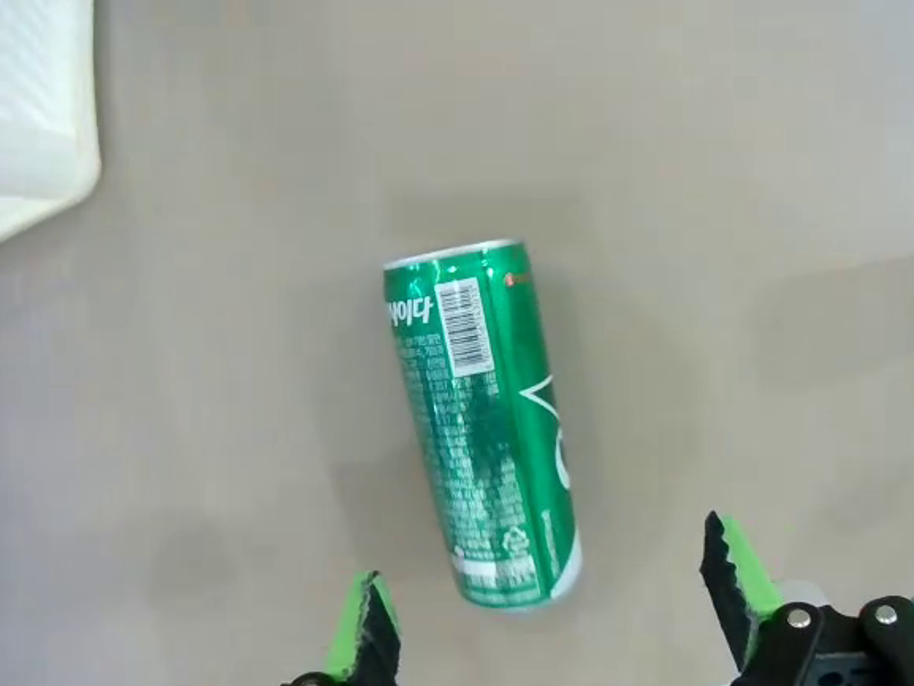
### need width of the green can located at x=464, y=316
Close to 5.0 cm.

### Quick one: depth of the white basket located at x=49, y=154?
I'd say 16.1 cm.

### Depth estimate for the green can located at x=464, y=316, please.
About 17.9 cm from the camera.

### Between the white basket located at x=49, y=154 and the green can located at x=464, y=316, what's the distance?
It comes to 18.3 cm.

